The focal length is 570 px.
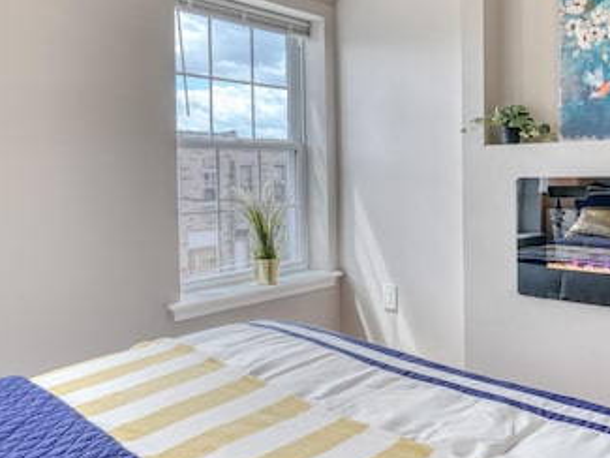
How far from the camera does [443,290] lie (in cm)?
273

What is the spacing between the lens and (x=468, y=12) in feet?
7.61

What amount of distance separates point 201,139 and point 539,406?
6.71ft

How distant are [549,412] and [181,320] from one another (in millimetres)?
1795

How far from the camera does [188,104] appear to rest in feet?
8.97

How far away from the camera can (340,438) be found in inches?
43.1

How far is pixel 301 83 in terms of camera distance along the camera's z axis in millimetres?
3197

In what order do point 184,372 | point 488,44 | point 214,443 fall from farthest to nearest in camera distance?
point 488,44 > point 184,372 > point 214,443

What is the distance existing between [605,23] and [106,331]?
2.28 meters

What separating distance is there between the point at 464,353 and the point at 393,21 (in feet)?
5.43

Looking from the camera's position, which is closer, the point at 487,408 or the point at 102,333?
the point at 487,408

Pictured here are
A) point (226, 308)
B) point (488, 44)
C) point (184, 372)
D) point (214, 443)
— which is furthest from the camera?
point (226, 308)

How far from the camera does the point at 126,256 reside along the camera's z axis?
8.10ft

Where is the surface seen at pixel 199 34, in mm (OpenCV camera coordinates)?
(-476, -911, 2743)

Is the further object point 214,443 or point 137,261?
point 137,261

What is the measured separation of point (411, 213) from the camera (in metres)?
2.83

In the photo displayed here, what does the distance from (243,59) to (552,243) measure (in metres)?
1.75

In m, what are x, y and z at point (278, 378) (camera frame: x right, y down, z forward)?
(-0.05, 0.35, 1.43)

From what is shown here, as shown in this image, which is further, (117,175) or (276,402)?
(117,175)

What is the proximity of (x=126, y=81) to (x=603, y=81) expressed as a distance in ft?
6.19

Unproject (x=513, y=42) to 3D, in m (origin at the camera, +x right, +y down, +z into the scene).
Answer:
(0.91, -0.82, 2.33)

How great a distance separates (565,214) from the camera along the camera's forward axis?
83.1 inches

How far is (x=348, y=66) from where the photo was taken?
3056 millimetres
